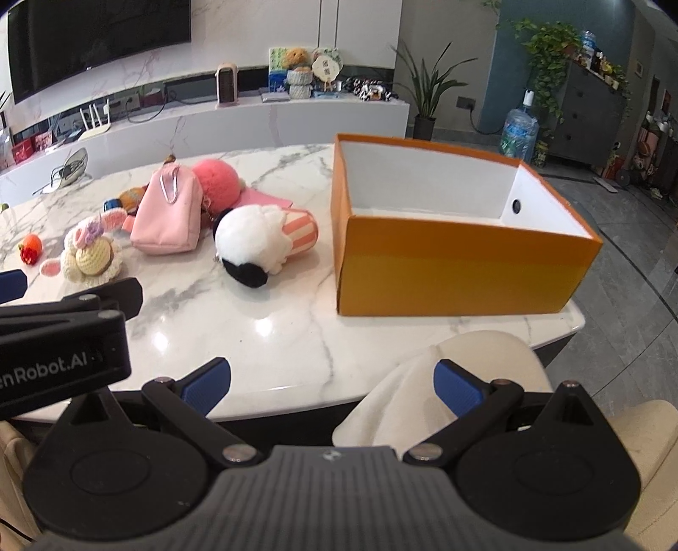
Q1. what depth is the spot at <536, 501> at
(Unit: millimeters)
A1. 38 millimeters

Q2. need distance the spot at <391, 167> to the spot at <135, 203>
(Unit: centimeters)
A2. 37.8 centimeters

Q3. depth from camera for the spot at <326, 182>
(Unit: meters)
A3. 0.541 meters

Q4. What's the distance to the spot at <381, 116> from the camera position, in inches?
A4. 64.2 inches

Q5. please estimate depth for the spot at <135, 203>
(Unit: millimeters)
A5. 390 millimeters

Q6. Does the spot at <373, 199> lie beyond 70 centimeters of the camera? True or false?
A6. False

